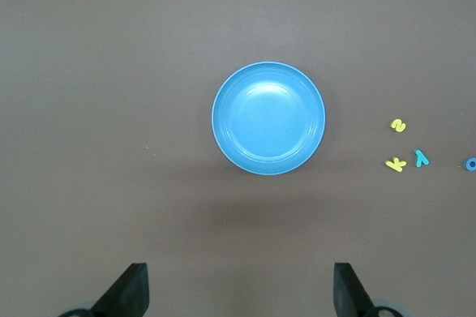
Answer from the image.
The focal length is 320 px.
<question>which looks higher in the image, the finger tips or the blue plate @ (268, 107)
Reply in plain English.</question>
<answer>In the image, the blue plate @ (268, 107) appears higher than the finger tips.</answer>
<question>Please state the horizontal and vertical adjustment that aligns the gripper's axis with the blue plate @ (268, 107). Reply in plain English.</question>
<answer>To line the gripper up with the blue plate @ (268, 107) in its own frame, it should move 2 centimeters to the right and 10 centimeters up.</answer>
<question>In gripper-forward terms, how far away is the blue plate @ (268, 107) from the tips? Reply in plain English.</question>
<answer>Depth-wise, along the approach, the blue plate @ (268, 107) lies in front of the fingers by 40 centimeters.</answer>
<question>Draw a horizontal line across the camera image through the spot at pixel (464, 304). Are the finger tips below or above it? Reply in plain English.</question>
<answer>The finger tips appear above the spot at pixel (464, 304) in the camera image.</answer>
